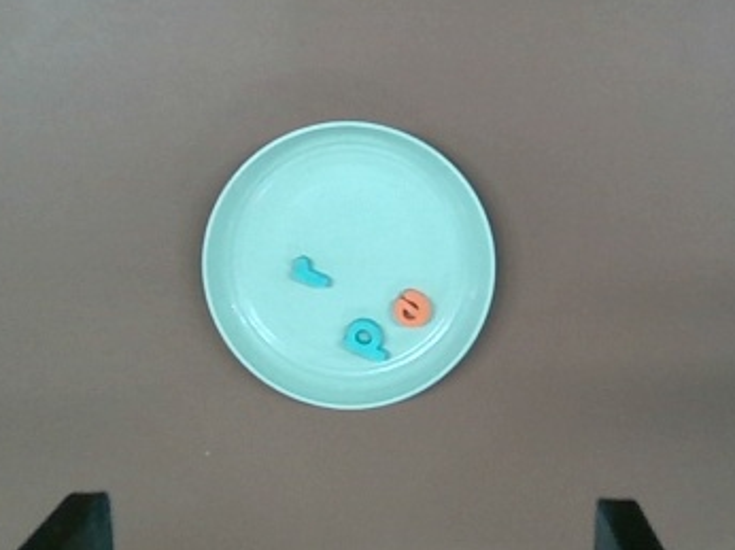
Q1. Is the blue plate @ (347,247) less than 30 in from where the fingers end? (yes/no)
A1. yes

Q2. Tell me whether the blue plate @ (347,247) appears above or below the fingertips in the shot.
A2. above

